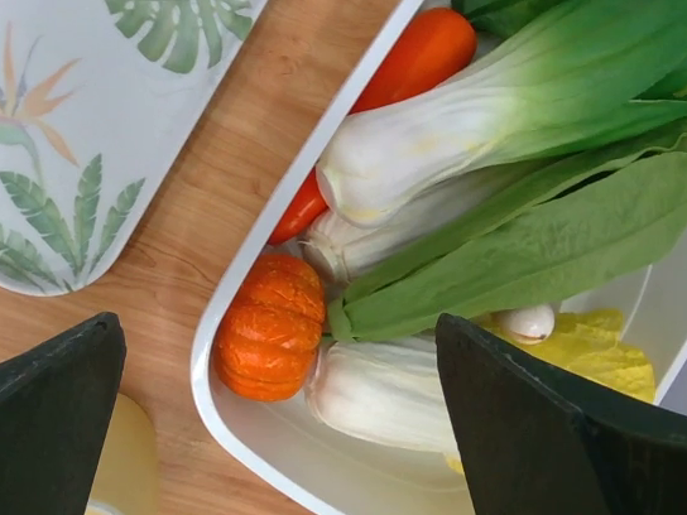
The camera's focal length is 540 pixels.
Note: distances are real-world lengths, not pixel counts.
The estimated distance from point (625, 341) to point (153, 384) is 31 cm.
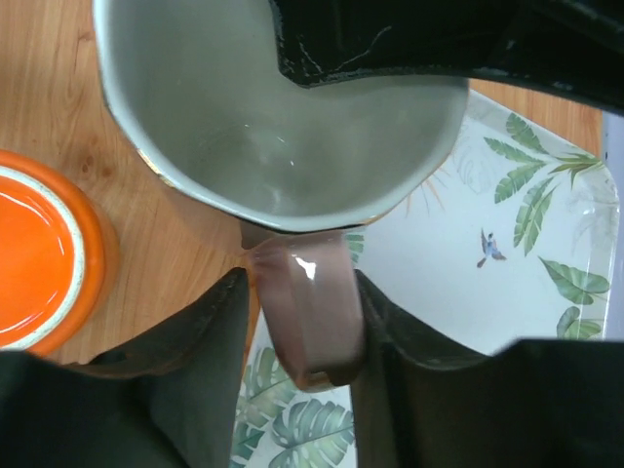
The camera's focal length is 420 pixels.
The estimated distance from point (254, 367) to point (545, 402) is 24 cm.
